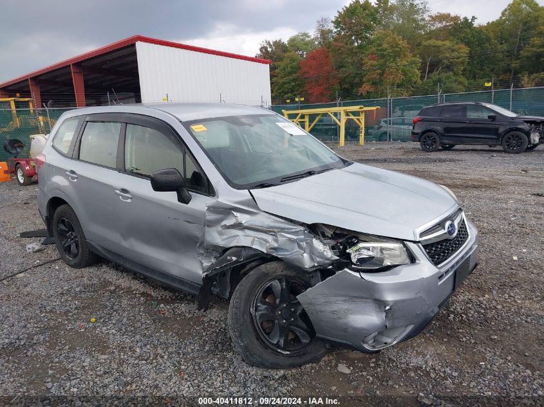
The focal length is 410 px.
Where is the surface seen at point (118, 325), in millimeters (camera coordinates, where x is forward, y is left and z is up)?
(3396, 1279, -1021)

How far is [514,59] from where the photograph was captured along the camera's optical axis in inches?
2135

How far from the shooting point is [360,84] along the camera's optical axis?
1875 inches

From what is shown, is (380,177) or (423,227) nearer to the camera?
(423,227)

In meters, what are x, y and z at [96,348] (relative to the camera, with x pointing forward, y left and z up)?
(3.09, 1.34, -1.10)

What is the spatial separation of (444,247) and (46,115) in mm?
17786

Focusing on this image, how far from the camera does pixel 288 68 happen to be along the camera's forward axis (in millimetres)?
51500

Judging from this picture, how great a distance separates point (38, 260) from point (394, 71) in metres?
42.5

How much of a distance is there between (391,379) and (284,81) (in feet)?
171

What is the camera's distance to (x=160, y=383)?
2652 mm

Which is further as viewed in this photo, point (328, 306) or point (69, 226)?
point (69, 226)

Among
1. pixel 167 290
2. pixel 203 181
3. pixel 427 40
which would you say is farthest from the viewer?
pixel 427 40

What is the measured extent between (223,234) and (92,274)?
2370 mm

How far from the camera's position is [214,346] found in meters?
3.03

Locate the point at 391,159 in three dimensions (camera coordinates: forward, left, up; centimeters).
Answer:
(1333, -390, 143)

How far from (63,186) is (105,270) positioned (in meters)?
1.03

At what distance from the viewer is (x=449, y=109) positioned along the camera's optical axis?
1409 centimetres

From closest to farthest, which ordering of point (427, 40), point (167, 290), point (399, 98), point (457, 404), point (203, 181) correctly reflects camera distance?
point (457, 404)
point (203, 181)
point (167, 290)
point (399, 98)
point (427, 40)

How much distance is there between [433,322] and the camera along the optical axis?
3.21 metres

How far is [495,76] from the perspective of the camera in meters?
53.3

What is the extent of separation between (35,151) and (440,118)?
12.7 meters

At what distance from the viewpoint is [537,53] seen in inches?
1864

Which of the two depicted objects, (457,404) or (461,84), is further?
(461,84)
